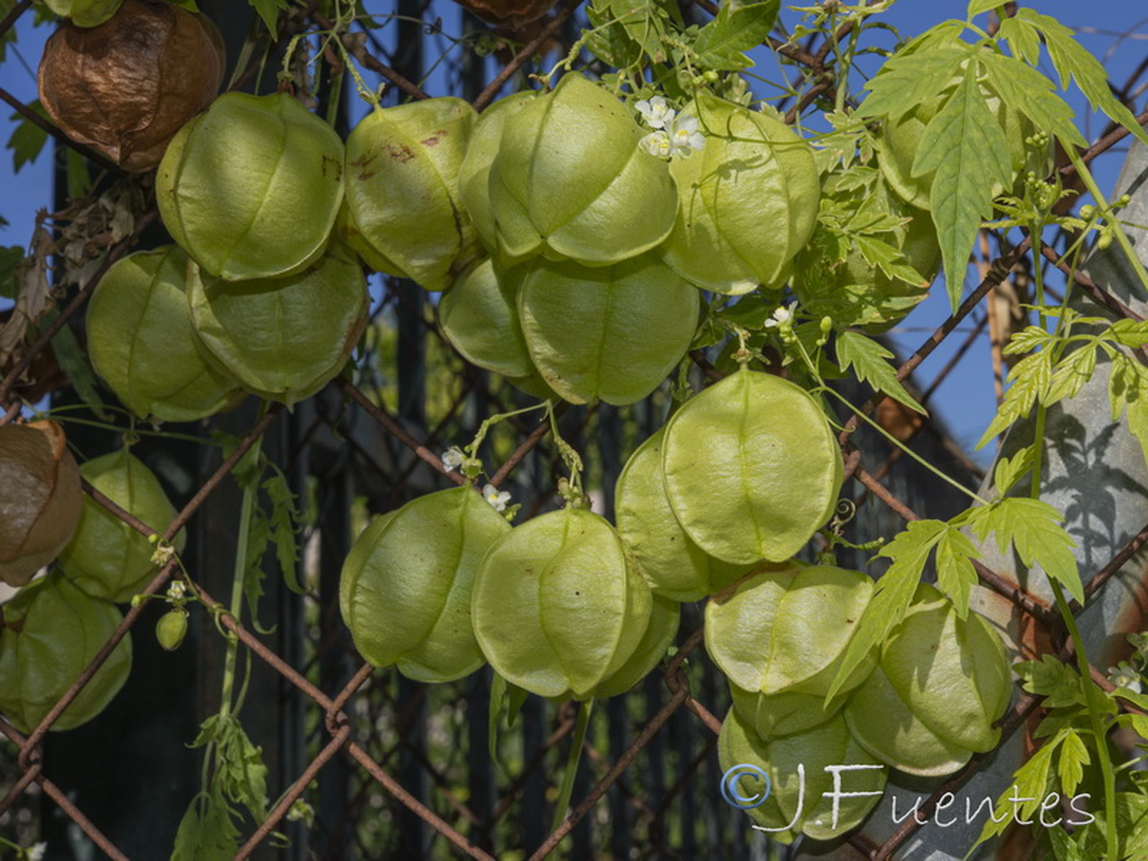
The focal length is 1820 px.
I want to know how far the balloon vine fruit seen at 742,201 is from the camera. (in inches) Round it. Answer: ~15 in
Any idea how far the surface at 745,165 is from the green serrated leaf seen at 962,174 (inches)? Round it. Answer: ~2 in
Give the depth of the surface at 599,550 relative to the camera. (in inches) Round it. Answer: ~15 in
